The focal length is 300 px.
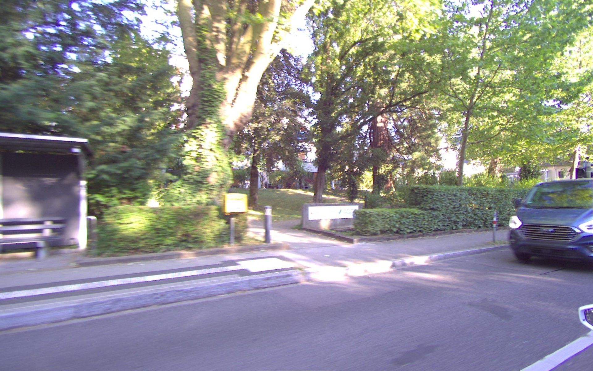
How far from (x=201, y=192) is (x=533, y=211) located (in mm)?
8562

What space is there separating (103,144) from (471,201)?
12.6 m

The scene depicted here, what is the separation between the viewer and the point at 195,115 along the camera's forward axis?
28.8 ft

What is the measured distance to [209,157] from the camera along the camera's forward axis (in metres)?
8.41

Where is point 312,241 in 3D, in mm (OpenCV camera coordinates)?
(403, 1530, 8990)

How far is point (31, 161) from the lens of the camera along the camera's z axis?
671 cm

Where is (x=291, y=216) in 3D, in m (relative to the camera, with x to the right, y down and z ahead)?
(-0.37, 1.39, 15.40)

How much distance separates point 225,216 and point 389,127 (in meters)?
26.0

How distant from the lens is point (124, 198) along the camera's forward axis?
300 inches

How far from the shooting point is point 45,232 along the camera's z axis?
6.66 metres

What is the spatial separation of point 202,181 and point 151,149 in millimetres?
1678

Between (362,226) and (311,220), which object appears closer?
(362,226)

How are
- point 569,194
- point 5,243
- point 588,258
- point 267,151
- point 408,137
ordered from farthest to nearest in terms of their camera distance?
1. point 408,137
2. point 267,151
3. point 569,194
4. point 588,258
5. point 5,243

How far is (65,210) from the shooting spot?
701cm

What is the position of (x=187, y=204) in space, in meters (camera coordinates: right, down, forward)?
(-2.97, 0.43, 8.15)

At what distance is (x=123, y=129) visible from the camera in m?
7.49

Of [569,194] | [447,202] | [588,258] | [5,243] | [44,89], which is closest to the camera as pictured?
[44,89]

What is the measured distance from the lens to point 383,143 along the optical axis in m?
28.6

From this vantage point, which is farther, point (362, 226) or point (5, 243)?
point (362, 226)

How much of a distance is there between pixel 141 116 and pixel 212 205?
268 centimetres

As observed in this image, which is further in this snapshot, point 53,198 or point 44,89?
point 53,198

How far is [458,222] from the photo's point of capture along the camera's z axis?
12.2 m

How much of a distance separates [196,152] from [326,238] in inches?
182
